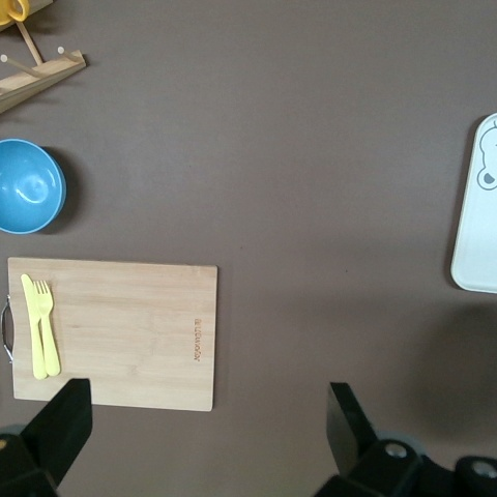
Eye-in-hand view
1. 100 millimetres: is the cutting board wider than that? Write 1 for yes and 0 for no.
1
2. The cutting board is how far from the camera? I need it in mm.
638 millimetres
